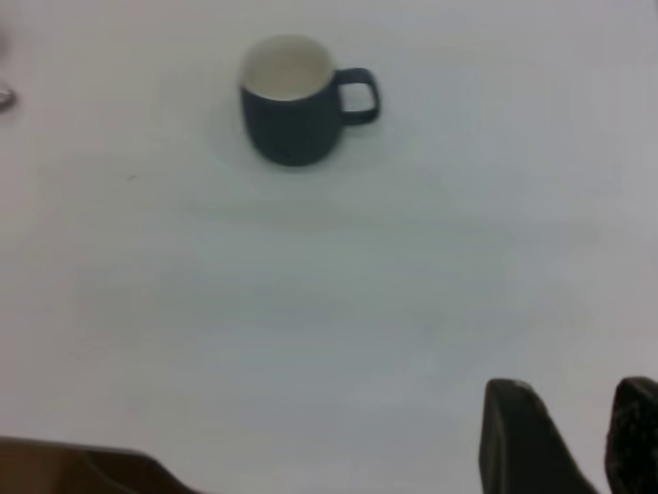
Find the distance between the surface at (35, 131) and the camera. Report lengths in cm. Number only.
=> 61.6
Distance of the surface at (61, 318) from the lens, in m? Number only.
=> 0.514
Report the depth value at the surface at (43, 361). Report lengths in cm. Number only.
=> 49.7
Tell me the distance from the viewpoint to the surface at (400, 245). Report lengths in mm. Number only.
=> 529
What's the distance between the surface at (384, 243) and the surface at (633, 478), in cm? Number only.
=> 41.5
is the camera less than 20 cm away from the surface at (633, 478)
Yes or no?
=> Yes
